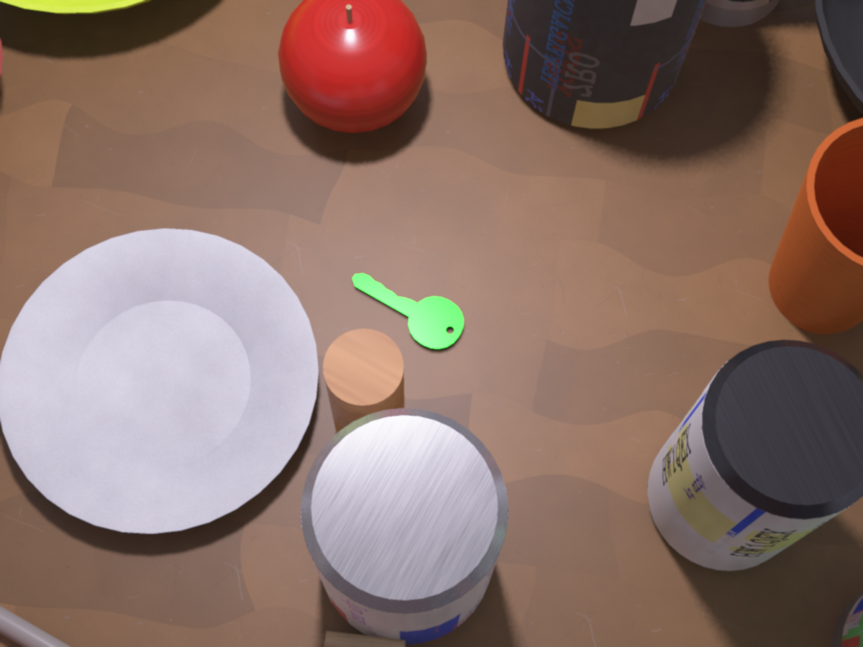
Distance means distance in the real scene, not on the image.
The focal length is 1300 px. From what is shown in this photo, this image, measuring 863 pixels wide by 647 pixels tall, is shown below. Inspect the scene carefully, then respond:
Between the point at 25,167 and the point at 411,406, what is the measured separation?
0.22 m

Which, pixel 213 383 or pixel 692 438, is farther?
pixel 213 383

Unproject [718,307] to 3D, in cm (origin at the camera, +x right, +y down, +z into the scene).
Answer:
(13.4, -0.8, 60.3)

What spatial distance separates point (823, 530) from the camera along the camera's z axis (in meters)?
0.57

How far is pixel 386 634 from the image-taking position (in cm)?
51.6

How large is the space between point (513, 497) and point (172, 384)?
0.16 meters

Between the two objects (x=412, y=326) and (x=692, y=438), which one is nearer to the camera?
(x=692, y=438)

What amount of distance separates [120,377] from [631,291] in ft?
0.78

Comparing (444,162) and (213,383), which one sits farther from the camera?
(444,162)

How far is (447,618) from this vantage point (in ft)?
1.62

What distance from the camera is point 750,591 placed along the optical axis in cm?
55.8

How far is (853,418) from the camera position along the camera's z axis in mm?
458

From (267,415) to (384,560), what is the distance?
139 mm

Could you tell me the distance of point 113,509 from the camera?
55.3 cm

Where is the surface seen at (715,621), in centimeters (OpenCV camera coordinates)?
(12.1, 12.7, 55.4)

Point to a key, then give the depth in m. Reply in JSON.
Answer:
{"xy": [420, 315], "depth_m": 0.596}

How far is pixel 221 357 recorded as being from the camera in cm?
58.7

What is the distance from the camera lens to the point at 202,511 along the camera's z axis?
552 mm

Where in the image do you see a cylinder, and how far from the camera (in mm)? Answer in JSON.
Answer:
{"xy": [363, 376], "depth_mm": 496}
